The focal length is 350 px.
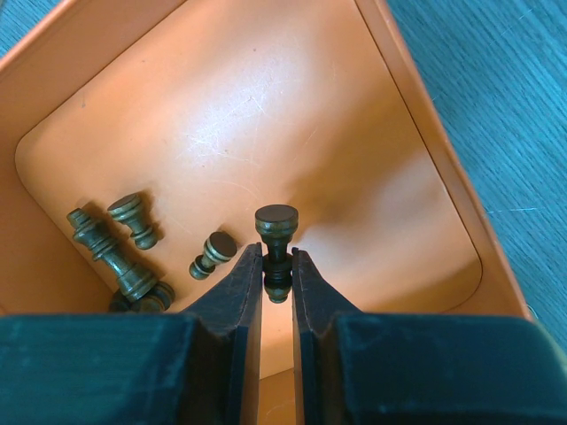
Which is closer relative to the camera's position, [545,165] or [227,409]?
[227,409]

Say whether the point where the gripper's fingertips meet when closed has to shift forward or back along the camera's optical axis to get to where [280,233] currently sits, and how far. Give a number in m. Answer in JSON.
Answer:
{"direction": "back", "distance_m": 0.020}

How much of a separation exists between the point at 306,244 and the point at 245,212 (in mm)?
34

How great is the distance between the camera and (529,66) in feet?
0.44

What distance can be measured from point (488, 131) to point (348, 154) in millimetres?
59

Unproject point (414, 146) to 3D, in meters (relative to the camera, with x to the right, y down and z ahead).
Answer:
(0.056, -0.028, 0.149)

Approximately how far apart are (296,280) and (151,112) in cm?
10.6

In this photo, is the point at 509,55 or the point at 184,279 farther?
the point at 184,279

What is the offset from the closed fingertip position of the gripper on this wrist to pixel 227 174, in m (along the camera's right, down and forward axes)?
(-0.024, -0.036, 0.014)

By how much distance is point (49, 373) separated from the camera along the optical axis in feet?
0.10

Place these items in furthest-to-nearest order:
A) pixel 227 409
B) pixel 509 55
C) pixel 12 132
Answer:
pixel 12 132 → pixel 509 55 → pixel 227 409

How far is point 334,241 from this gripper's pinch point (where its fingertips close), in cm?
3.4

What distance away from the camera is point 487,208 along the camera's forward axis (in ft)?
0.51

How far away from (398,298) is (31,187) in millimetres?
199

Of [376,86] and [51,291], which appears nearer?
[376,86]

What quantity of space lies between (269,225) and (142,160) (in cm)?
8.0

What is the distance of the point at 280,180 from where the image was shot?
16.2 centimetres

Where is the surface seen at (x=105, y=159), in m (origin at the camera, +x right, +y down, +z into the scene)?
(-0.087, -0.026, 0.168)

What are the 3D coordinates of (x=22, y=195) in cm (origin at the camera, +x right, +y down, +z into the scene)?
(-13.4, -0.9, 17.5)

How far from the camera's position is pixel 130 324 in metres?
0.03

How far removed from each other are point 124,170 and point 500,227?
181 mm

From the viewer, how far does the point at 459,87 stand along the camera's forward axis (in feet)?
0.46

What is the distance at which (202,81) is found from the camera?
14.9 centimetres

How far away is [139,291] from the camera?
17.7 cm

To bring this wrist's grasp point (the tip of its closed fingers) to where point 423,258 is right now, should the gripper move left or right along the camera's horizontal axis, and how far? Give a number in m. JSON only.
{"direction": "right", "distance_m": 0.070}

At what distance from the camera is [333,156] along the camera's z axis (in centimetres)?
15.5

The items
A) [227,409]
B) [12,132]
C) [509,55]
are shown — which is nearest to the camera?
[227,409]
